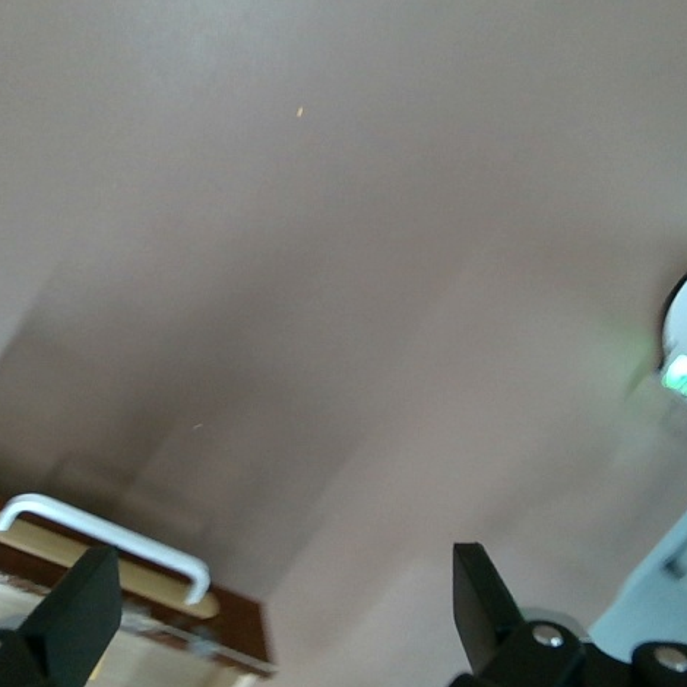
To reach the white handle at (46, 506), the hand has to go left.
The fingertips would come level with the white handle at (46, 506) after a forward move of 24.1 cm.
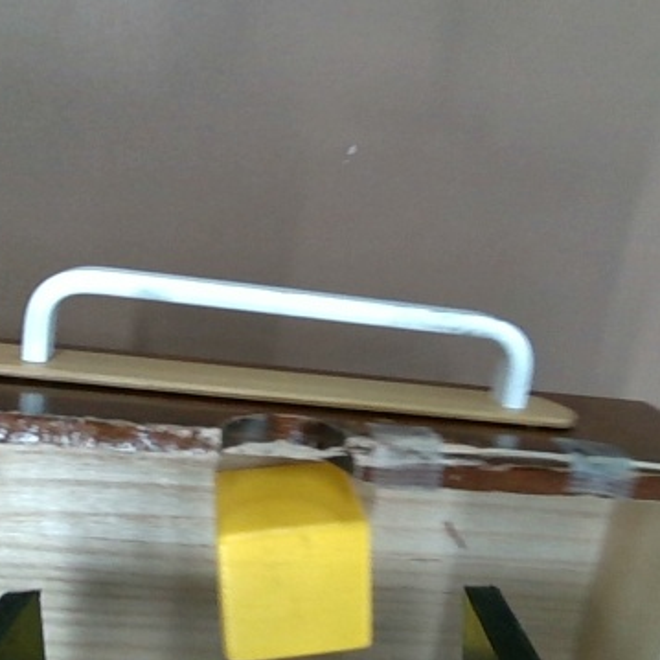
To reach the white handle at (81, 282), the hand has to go left.
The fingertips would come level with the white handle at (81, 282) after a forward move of 5.8 cm.
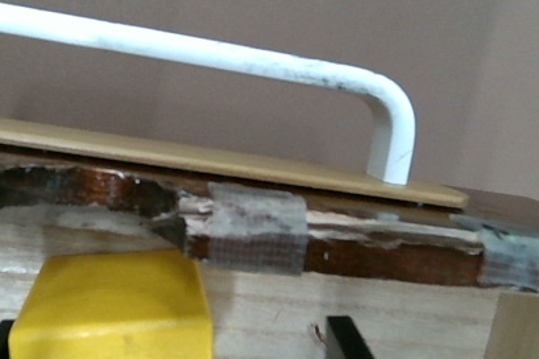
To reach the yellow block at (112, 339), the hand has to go left.
